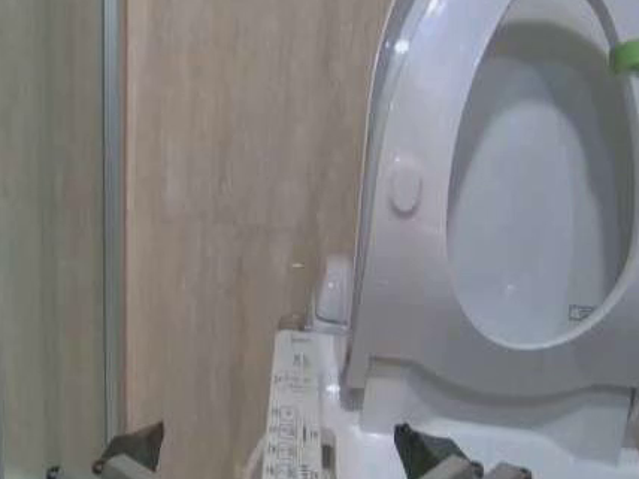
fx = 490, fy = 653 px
The estimated depth of the spot at <279, 306> from the camera is 946 mm.
The spot at <220, 38> has a depth from the camera of 890 mm.
From the spot at <279, 306> to the spot at <126, 339> it is 315 mm.
The Euclidean distance from the spot at <448, 70> to the spot at <320, 185> measures 399 mm.
Between the spot at <102, 181> and the spot at <617, 182>, the distance is 803 mm.
The camera is separated from the spot at <448, 70> by 562 mm.
In this photo, of the spot at <617, 182> and the spot at <126, 339>, the more distant one is the spot at <126, 339>.
